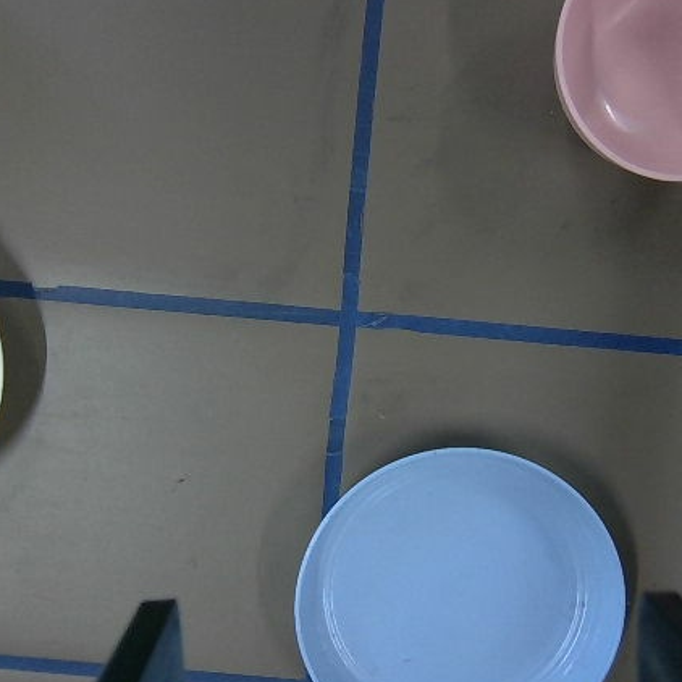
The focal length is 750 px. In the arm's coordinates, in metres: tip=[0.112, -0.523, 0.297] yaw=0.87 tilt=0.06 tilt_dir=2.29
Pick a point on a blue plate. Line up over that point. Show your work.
Blue plate: at (463, 589)
Spot straight below the gripper: (366, 410)
Offset right in the picture ≈ 0.059 m
Offset up in the picture ≈ -0.115 m
Picture right, in the arm's axes = (cos(yaw), sin(yaw)) = (cos(0.87), sin(0.87)) = (0.645, 0.764)
Picture up, in the arm's axes = (-sin(yaw), cos(yaw)) = (-0.764, 0.645)
Move = offset right × picture right + offset up × picture up = 0.059 × (0.645, 0.764) + (-0.115) × (-0.764, 0.645) = (0.126, -0.029) m
Goal = tip + move = (0.112, -0.523) + (0.126, -0.029) = (0.238, -0.552) m
Distance to move = √(0.126² + (-0.029)²) = 0.129 m
Lined up before moving (within 0.02 m)? 0.129 ≥ 0.02, so no
